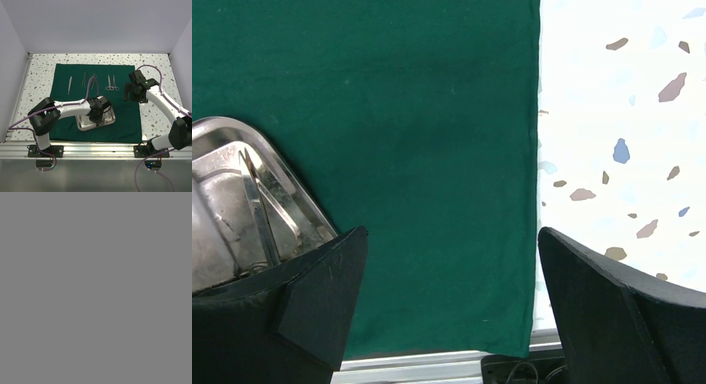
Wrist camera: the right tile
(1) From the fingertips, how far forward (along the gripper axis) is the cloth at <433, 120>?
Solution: Something like 10.8 cm.
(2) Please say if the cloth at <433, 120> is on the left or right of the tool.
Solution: From what I can see, left.
